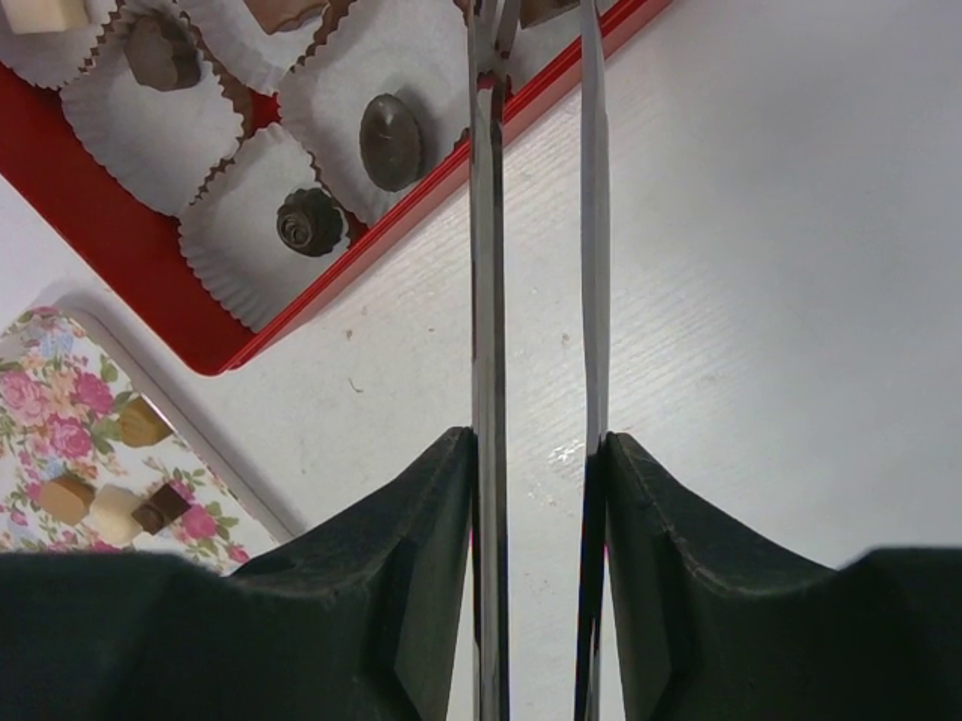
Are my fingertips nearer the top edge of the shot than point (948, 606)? Yes
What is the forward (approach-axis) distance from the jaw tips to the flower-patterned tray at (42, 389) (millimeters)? About 139 millimeters
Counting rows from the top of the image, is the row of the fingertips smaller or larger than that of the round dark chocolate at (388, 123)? Larger
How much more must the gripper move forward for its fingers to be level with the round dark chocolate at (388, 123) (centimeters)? About 15.2 centimeters
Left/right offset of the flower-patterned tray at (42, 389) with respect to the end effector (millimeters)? 283 millimeters left
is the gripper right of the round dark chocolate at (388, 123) Yes
